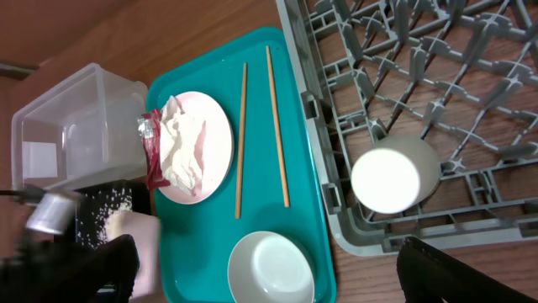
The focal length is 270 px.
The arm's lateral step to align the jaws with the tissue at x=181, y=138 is 5.7 inches to the left.
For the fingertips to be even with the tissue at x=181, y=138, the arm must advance 13.8 inches.
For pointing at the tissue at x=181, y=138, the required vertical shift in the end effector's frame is down.
